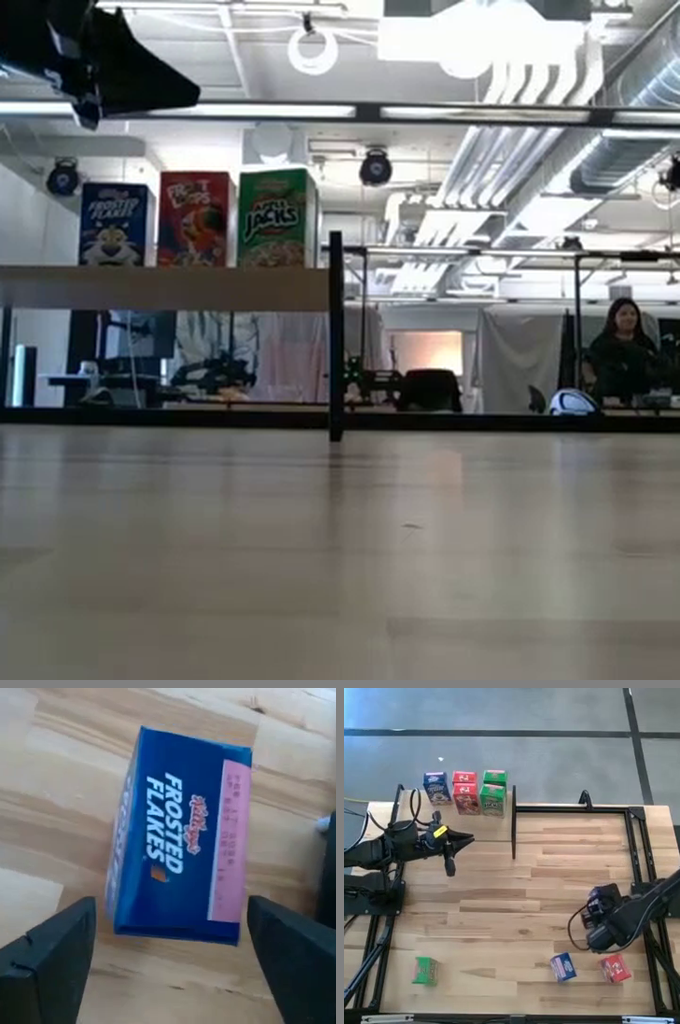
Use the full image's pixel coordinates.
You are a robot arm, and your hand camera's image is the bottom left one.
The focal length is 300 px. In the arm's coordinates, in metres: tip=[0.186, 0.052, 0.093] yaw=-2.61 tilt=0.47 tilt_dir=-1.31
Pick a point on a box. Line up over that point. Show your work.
Box: pixel (185, 832)
Where the gripper would land: (178, 906)
Gap right in the picture ~ -0.001 m
Gap up in the picture ~ 0.025 m
Picture right, in the arm's axes = (cos(yaw), sin(yaw)) = (cos(-2.61), sin(-2.61)) = (-0.862, -0.507)
Picture up, in the arm's axes = (-sin(yaw), cos(yaw)) = (0.507, -0.862)
Move = gap right * picture right + gap up * picture up = -0.001 * (-0.862, -0.507) + 0.025 * (0.507, -0.862) = (0.014, -0.021) m
New position = tip + move = (0.186, 0.052) + (0.014, -0.021) = (0.200, 0.031) m
Length of the move = sqrt(0.014**2 + (-0.021)**2) = 0.025 m
Already lined up (within 0.02 m)? 0.025 >= 0.02, so no
